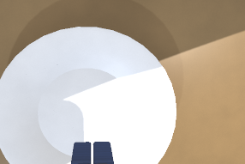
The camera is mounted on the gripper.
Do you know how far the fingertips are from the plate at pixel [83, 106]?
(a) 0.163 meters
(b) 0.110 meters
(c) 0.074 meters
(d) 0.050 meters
c
